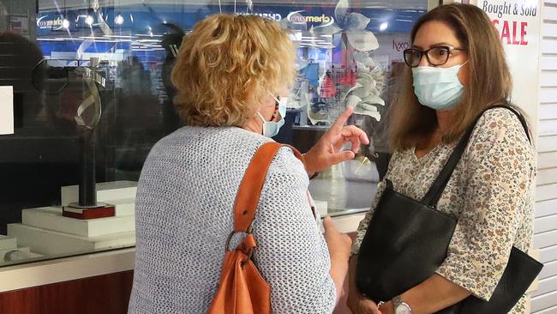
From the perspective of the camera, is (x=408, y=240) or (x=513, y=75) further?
(x=513, y=75)

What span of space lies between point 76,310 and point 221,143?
3.58 ft

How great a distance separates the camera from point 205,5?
338cm

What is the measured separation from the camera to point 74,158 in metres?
2.90

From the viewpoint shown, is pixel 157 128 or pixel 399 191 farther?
pixel 157 128

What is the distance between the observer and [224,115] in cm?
193

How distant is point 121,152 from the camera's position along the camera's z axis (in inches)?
121

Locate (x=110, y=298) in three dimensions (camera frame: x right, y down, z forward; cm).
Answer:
(-58, 49, 278)

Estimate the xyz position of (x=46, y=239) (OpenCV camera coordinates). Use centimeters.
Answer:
(-79, 28, 273)

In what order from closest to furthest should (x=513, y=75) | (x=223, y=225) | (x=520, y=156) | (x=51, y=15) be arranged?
(x=223, y=225), (x=520, y=156), (x=51, y=15), (x=513, y=75)

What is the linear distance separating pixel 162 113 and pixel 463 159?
133 cm

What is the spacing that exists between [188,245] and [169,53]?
1486 mm

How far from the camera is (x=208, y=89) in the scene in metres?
1.90

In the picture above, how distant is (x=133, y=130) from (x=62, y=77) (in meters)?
0.41

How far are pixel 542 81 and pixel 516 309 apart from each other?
250 cm

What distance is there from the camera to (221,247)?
73.7 inches

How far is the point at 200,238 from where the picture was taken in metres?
1.89

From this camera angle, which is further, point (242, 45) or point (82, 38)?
point (82, 38)

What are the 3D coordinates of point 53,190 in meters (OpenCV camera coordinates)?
(-0.79, 0.12, 2.84)

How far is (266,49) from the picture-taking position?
1.93m

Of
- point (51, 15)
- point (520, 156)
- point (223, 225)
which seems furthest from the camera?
point (51, 15)

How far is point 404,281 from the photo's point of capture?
2.41 m

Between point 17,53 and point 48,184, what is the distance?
467 millimetres
